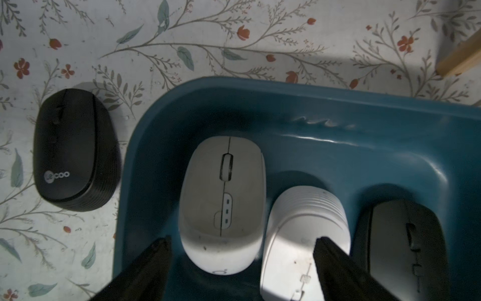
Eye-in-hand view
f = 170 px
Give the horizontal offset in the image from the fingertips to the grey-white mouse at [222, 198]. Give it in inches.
Left by 0.5 inches
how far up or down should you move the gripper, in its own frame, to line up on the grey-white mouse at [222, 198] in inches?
Up by 0.4 inches
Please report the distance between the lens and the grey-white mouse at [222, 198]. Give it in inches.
Approx. 4.5 inches
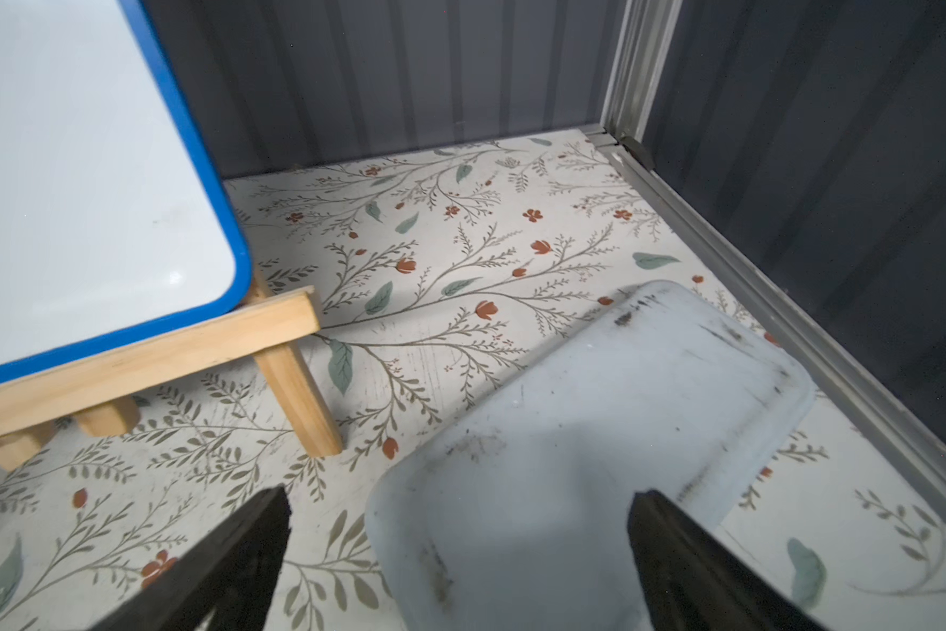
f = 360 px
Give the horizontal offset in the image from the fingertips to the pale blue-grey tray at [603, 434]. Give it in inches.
Right by 2.3 inches
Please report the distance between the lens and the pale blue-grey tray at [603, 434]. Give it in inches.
Approx. 6.1 inches
